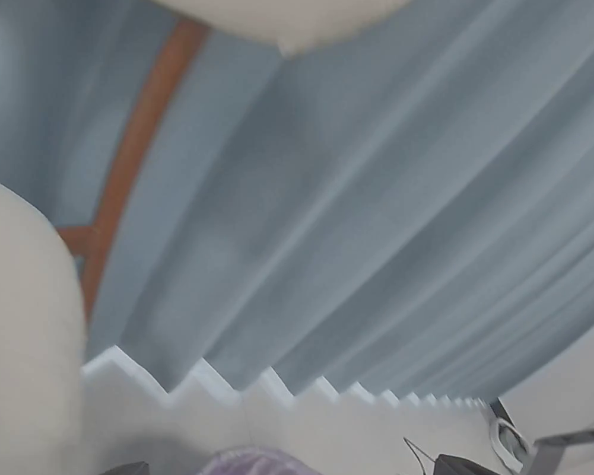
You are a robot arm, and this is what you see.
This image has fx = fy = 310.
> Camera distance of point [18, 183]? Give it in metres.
0.317 m
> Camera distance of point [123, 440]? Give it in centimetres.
43.3 cm
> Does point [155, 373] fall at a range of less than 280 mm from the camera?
no
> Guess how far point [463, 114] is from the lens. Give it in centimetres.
42.2 cm
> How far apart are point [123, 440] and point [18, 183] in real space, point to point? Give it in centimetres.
46.6 cm
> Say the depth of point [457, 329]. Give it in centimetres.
86.5 cm
